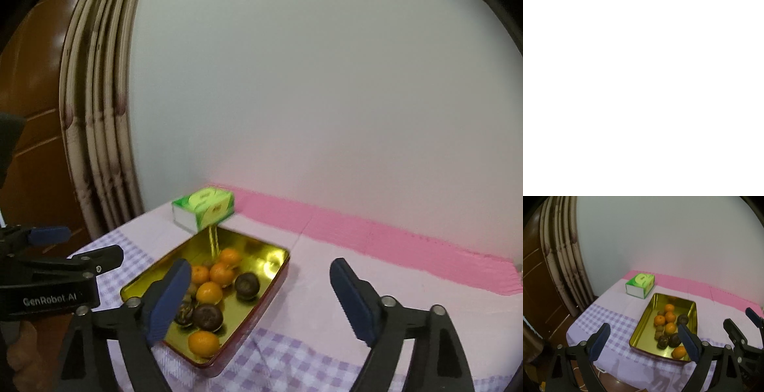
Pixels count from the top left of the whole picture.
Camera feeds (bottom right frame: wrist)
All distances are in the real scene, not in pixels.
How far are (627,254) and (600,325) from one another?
1.702ft

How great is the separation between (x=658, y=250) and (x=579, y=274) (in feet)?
3.04

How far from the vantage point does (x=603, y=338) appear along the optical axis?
85mm

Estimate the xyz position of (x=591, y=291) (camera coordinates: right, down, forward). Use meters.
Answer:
(-0.696, -0.083, 1.098)

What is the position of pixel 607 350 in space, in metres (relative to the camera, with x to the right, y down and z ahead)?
(-0.111, 0.162, 0.237)

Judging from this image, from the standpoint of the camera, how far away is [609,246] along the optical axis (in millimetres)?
621

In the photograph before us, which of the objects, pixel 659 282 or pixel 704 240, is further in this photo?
pixel 659 282

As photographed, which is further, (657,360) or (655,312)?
(655,312)

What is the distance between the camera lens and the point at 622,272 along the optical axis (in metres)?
0.73

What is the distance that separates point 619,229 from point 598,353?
71.2 centimetres

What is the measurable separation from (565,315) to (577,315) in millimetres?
199

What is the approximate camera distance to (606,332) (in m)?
0.09

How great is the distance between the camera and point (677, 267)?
0.52 meters

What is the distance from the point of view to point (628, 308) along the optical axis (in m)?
0.38

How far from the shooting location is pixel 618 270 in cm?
73.3

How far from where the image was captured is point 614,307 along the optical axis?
385mm

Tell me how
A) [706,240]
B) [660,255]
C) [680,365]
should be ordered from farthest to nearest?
1. [660,255]
2. [706,240]
3. [680,365]
